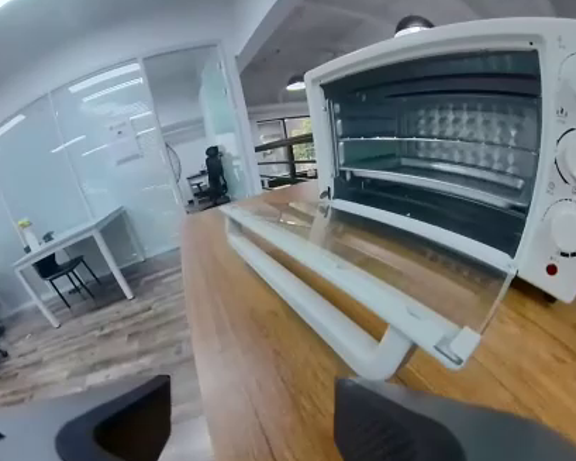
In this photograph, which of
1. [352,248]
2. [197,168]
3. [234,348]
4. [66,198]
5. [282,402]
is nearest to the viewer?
[282,402]

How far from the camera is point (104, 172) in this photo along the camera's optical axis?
1951 millimetres

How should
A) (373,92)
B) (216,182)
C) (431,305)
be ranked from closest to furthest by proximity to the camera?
(431,305) → (373,92) → (216,182)

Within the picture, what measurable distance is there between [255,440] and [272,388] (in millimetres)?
41

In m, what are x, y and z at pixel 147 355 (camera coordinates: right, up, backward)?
(-0.848, -0.744, -0.965)

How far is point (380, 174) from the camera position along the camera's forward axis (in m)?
0.344

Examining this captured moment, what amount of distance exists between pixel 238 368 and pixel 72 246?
3.115 meters

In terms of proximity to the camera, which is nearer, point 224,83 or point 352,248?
point 352,248

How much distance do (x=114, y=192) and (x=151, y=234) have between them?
0.693 m

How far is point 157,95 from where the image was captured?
3507 mm

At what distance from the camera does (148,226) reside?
233.7cm

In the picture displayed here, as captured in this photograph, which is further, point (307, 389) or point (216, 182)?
point (216, 182)

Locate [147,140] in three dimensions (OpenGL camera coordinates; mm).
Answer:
(-1558, 1117, -2113)

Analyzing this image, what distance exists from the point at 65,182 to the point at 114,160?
686 millimetres

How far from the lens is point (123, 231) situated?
2.169 meters

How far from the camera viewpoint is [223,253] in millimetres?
363

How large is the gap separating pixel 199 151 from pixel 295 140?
3375 mm

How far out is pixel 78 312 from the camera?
142.2 cm

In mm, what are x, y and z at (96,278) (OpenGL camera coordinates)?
(-2311, -488, -1911)

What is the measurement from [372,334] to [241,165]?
292.6cm

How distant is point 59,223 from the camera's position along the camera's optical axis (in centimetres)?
176.3

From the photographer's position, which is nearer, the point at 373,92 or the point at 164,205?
the point at 373,92

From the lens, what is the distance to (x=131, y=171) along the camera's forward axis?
2.105 m
